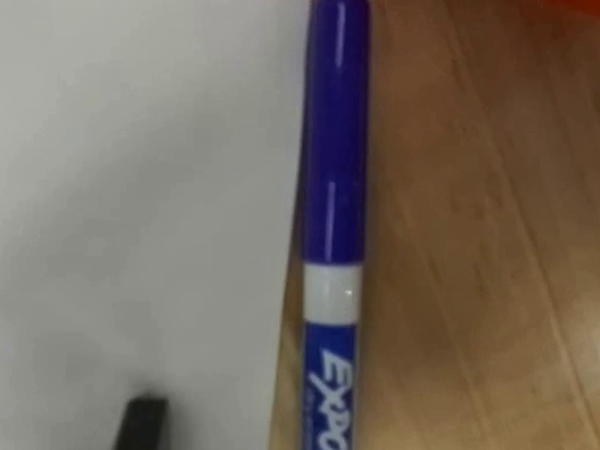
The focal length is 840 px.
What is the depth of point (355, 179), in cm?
15.1
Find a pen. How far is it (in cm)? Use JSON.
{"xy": [336, 107], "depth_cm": 14.8}
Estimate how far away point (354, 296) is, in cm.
15.6
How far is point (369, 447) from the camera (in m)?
0.177
